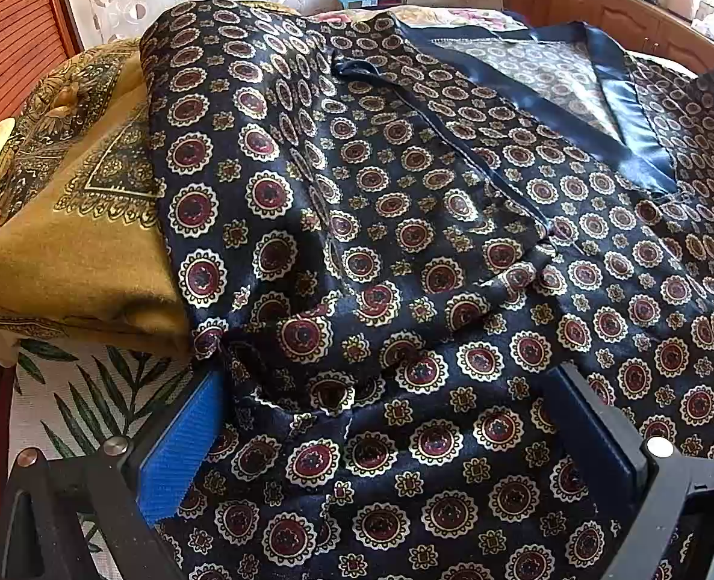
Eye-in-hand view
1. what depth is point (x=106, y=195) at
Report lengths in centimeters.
9.1 centimeters.
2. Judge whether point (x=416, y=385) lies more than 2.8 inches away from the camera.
Yep.
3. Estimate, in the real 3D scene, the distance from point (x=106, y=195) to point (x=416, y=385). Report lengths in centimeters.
10.9 centimeters.
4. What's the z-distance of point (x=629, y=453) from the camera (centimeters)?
5.9 centimeters.
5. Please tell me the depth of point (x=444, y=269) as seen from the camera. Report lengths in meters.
0.125 meters.
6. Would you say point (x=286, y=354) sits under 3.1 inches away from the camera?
Nope.
